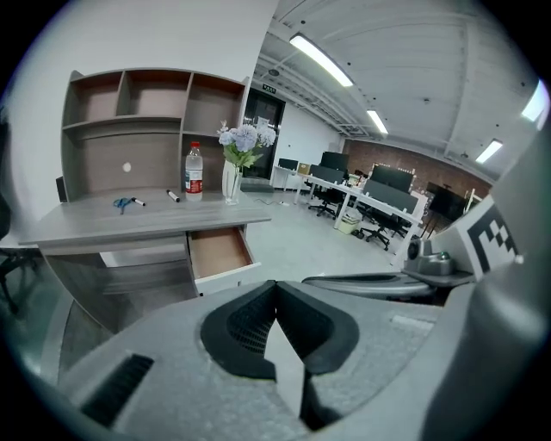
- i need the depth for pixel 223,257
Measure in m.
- about 0.433 m
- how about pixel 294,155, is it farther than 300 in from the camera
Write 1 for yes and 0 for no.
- 0
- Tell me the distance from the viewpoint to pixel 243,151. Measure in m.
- about 0.364 m
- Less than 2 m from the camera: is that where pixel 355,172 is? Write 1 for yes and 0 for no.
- 0
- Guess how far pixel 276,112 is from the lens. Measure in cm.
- about 302.7 cm
